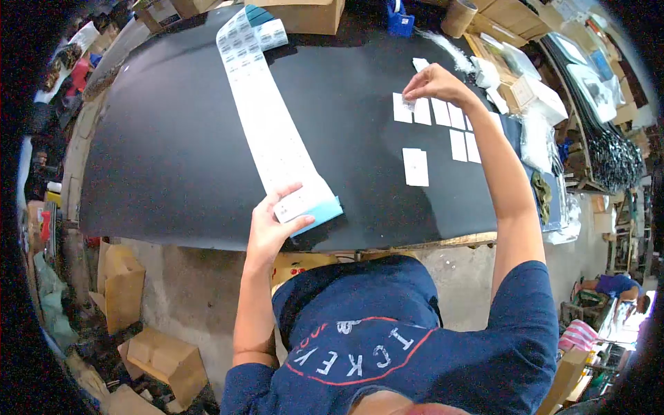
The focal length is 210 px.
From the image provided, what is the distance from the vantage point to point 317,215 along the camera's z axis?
0.34 metres

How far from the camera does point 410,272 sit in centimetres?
44.2

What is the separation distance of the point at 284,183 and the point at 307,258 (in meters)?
0.18

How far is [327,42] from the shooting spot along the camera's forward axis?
1.371 ft

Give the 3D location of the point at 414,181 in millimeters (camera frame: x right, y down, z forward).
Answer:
(133, -45, 384)

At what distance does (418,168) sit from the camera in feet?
1.27

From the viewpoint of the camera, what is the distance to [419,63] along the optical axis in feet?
1.38

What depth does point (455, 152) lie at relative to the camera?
0.40 m

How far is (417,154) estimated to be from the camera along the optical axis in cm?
39.2

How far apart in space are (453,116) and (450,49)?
24.7 centimetres

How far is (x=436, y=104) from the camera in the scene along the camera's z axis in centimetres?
41.5

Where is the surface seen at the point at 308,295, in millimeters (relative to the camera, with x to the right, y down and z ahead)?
(-72, 183, 396)

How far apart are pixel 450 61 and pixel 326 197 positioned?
0.51 metres

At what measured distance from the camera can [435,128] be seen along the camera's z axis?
40.7cm

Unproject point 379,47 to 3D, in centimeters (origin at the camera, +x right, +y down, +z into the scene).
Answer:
(9.1, -40.1, 42.5)
